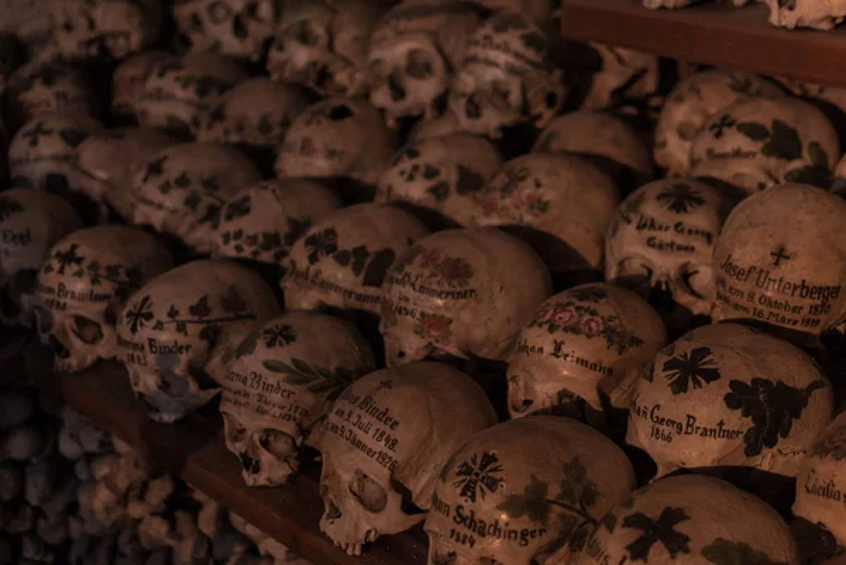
Does the skull with black cross at x=189, y=333 measure wider than 1 foot across? True or false?
Answer:
false
For the skull with black cross at x=189, y=333 and the human skull at x=729, y=402, which is farther from the camera? Answer in a sentence.
Answer:
Between the skull with black cross at x=189, y=333 and the human skull at x=729, y=402, the greater distance from the camera belongs to the skull with black cross.
In this image, is the human skull at x=729, y=402 narrower than 0.5 feet? True or false?
Answer:
true
